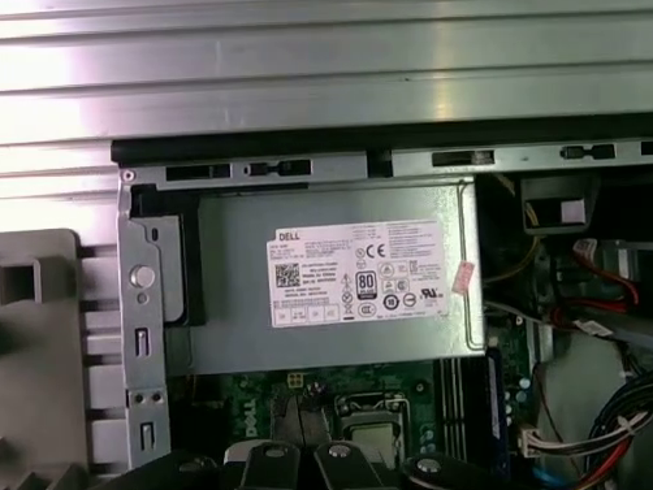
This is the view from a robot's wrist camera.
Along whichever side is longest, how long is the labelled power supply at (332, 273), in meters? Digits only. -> 0.139
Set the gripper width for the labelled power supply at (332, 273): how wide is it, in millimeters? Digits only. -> 91
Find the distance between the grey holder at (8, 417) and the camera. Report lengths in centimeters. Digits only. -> 36.7
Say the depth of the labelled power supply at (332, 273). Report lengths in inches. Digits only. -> 8.8
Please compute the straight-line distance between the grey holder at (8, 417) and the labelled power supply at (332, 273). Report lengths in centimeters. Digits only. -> 28.4
